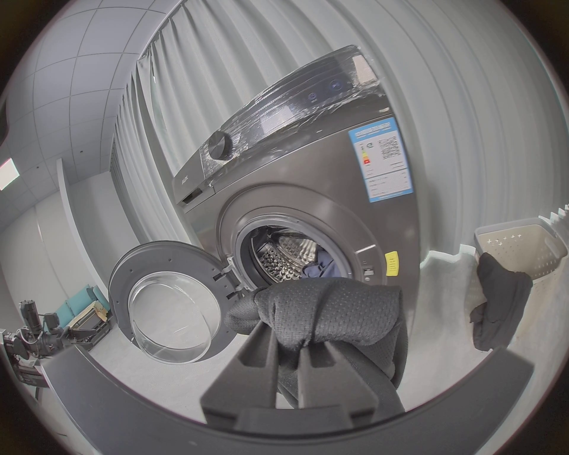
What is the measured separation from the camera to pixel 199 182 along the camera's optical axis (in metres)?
0.346

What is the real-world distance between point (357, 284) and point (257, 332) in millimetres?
57

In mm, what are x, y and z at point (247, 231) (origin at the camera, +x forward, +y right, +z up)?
(367, -89, -11)

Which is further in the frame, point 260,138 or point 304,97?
point 260,138

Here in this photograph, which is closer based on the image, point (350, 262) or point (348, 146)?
point (348, 146)

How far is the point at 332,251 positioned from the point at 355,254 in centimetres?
4.5

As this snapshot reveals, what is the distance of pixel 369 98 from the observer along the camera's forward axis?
0.152 meters

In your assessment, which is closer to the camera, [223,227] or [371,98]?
[371,98]

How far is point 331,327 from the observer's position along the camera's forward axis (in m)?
0.060

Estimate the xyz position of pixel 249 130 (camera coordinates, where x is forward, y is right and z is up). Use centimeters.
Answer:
(24.2, -6.2, 17.2)

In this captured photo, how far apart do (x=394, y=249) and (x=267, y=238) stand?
1.903ft

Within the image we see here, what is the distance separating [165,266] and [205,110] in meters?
1.049

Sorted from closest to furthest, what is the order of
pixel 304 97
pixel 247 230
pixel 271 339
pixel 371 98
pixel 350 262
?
pixel 271 339, pixel 371 98, pixel 304 97, pixel 350 262, pixel 247 230

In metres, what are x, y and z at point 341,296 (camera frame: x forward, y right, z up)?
(0.069, 0.027, -0.034)

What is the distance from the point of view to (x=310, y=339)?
0.202ft

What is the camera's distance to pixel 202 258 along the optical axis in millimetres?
413

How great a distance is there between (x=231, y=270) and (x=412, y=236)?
0.494m

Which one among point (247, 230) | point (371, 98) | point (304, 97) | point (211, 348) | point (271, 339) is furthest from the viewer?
point (211, 348)

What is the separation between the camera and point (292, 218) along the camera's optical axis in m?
0.301

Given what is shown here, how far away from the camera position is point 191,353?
0.372 m

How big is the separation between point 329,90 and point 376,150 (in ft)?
0.352

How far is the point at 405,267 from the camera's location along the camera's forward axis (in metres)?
0.231

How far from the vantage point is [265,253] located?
0.688 metres
